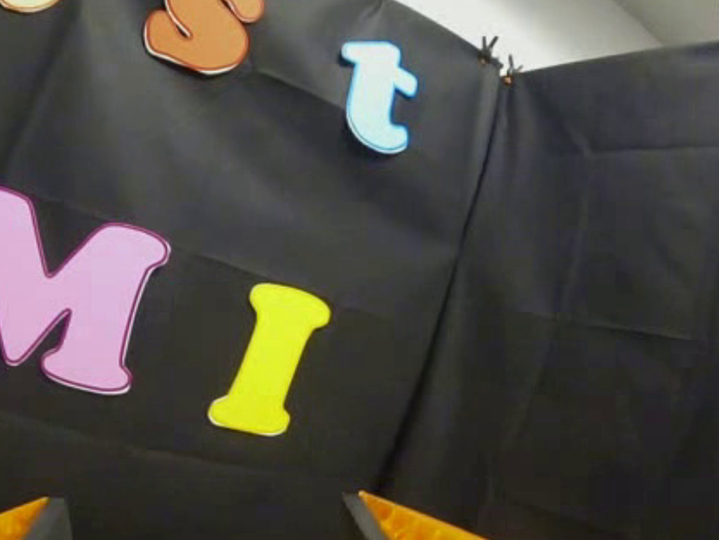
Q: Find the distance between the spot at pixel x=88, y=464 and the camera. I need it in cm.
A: 79 cm
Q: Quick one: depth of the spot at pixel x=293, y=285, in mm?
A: 1001 mm
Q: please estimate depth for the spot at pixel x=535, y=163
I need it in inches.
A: 47 in
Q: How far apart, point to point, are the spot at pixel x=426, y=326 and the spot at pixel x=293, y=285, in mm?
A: 321 mm
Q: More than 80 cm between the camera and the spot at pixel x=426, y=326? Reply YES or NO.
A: YES
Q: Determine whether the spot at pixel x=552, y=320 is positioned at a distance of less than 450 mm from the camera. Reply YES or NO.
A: NO
